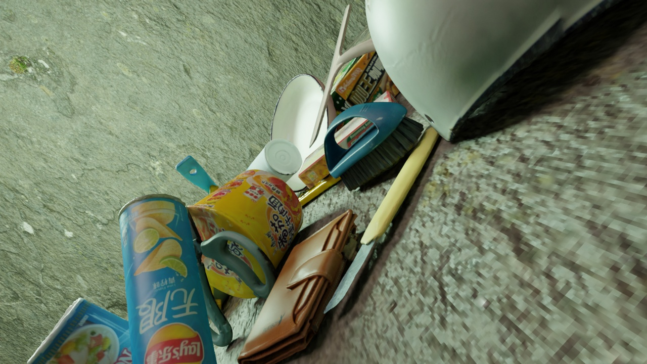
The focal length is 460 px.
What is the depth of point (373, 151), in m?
0.445
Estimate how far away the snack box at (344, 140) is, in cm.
62.3
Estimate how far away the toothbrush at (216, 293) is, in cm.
63.5
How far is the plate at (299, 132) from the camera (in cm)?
76.1
